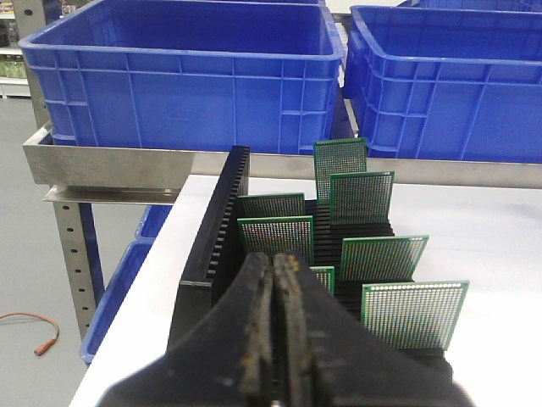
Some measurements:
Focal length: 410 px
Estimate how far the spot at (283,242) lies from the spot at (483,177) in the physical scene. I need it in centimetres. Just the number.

40.6

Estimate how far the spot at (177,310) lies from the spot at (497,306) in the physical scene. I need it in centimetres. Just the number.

29.6

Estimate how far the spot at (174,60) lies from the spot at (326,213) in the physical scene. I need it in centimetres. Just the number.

27.5

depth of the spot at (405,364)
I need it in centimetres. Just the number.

6.5

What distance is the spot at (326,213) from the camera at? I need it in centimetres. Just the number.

47.2

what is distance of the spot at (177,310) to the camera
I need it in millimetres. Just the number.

248

